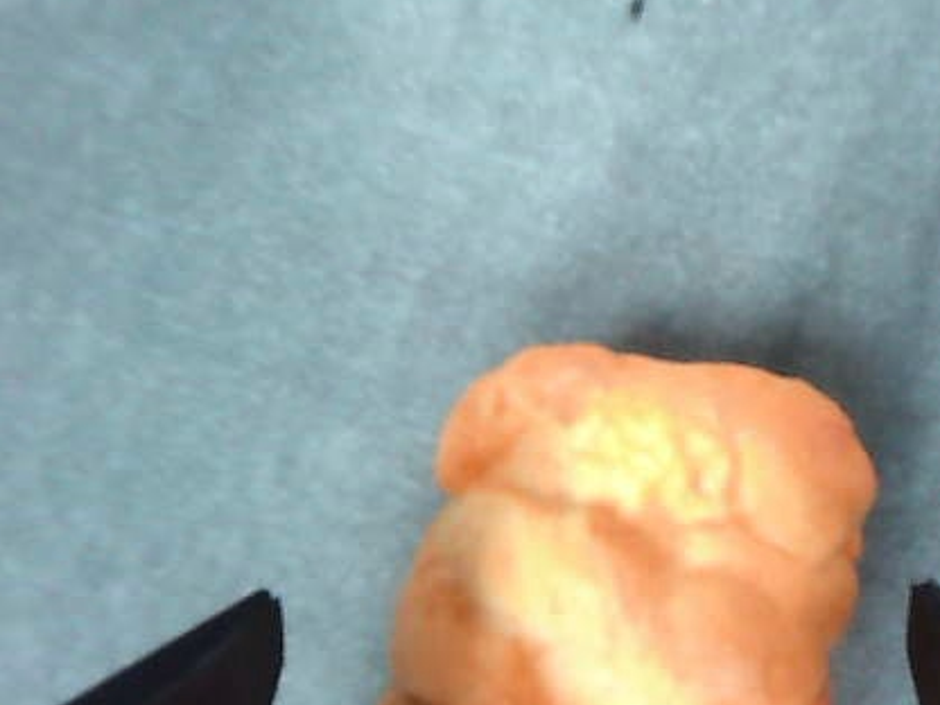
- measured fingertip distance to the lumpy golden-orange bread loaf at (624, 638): 1.1 centimeters
